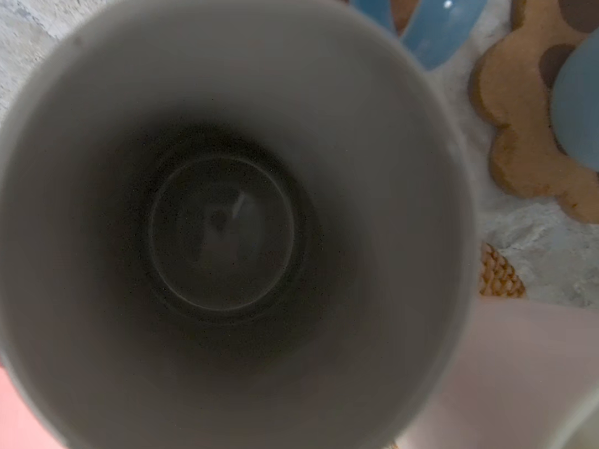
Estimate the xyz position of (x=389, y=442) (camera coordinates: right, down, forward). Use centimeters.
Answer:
(1.4, 3.4, 6.4)

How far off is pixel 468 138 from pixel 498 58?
0.111 ft

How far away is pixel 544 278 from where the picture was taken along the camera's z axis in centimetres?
21.3

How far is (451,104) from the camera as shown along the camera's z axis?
19.9 centimetres

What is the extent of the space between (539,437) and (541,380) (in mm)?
14

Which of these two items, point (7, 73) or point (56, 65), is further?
point (7, 73)

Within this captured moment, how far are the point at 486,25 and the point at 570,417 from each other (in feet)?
0.560

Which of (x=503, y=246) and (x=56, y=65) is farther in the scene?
(x=503, y=246)

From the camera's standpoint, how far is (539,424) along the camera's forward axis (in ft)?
0.295

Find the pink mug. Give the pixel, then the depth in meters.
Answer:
[521, 385], 0.100 meters

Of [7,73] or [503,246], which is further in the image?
[503,246]

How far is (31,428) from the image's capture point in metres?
0.153

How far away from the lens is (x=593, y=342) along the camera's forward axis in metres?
0.101

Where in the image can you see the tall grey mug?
(221, 242)

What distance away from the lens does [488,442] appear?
0.098 m

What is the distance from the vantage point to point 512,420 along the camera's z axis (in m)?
0.095

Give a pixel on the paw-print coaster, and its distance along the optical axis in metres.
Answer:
[532,87], 0.200 metres

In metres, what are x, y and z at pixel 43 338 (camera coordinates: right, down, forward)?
(-0.045, 0.019, 0.057)

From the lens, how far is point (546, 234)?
8.38 inches

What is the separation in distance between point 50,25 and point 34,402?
0.169 m
